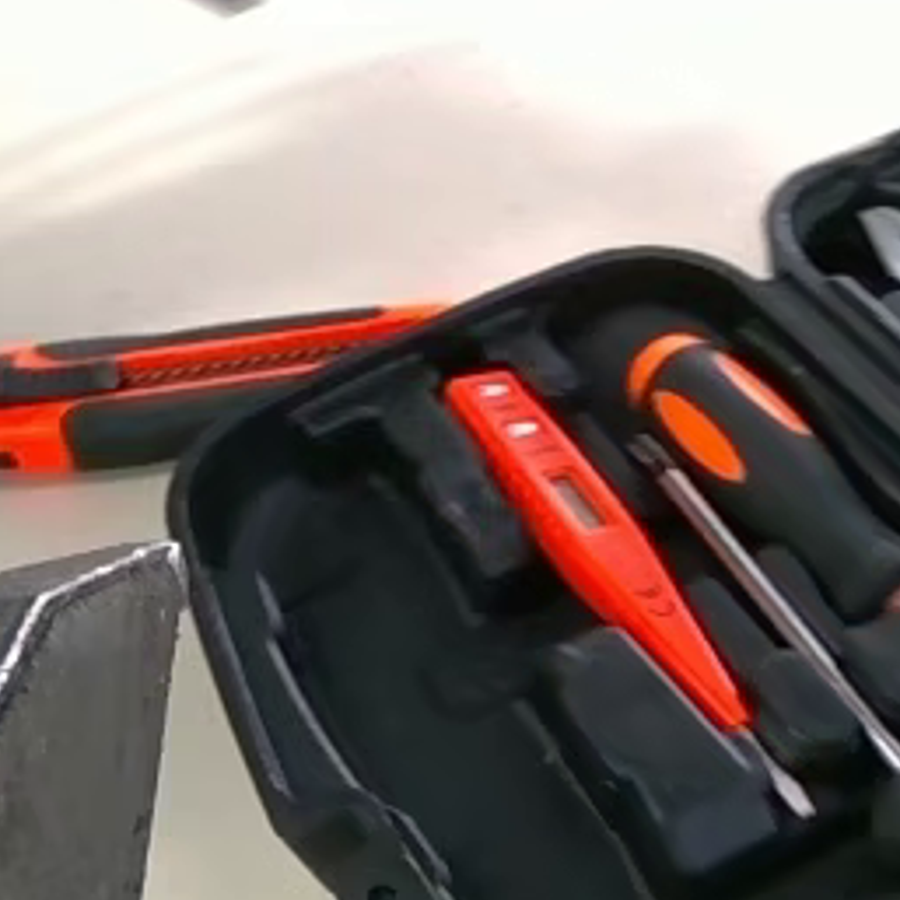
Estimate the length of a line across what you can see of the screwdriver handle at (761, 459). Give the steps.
Actual size ≈ 2.4 cm
Endpoints: (717, 504), (804, 417)
Apparent size = √((804 − 717)² + (504 − 417)²) = 123 px
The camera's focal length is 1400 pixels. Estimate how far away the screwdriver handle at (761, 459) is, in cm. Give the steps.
Distance from the camera = focal length × actual size ÷ apparent size = 1400 × 2.4 ÷ 123 = 27.3 cm
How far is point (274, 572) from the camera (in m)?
0.272
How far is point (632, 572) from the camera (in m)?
0.253
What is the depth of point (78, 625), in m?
0.080
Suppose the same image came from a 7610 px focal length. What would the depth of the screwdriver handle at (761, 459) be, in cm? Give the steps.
Distance from the camera = focal length × actual size ÷ apparent size = 7610 × 2.4 ÷ 123 = 148.5 cm
